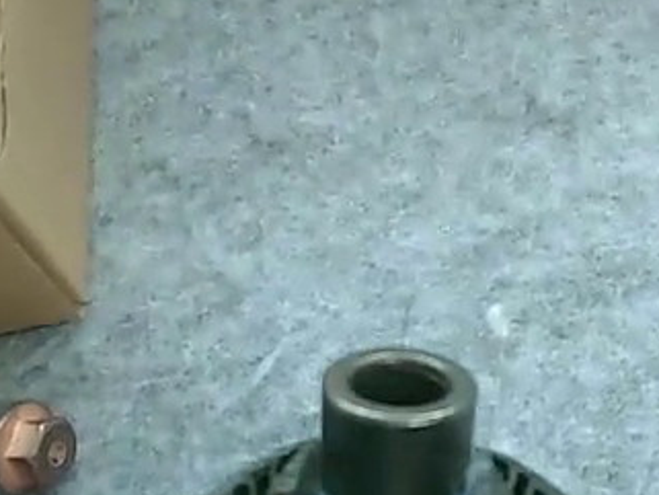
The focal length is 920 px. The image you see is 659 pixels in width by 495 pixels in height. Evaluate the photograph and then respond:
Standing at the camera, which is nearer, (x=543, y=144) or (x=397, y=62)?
(x=543, y=144)

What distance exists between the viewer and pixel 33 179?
21.0 centimetres

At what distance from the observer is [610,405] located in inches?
7.63

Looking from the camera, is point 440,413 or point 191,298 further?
point 191,298

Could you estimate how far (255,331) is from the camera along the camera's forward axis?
0.724ft

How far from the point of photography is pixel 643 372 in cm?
19.6

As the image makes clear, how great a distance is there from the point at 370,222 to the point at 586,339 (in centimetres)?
6.2

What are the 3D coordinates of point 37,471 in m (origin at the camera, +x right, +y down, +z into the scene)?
(-0.060, 0.046, 0.199)

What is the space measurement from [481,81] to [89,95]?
0.106m

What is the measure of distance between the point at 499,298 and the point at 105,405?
0.093 meters

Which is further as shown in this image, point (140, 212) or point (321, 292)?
point (140, 212)

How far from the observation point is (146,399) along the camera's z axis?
0.216 meters

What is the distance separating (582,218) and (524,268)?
2.0 centimetres

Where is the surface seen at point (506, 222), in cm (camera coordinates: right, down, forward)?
(4.3, -0.6, 22.4)

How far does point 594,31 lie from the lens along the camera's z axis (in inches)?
9.97

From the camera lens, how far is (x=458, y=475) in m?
0.107

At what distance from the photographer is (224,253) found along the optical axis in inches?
9.23

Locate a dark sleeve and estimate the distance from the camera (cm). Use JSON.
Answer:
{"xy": [397, 413], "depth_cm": 10.1}
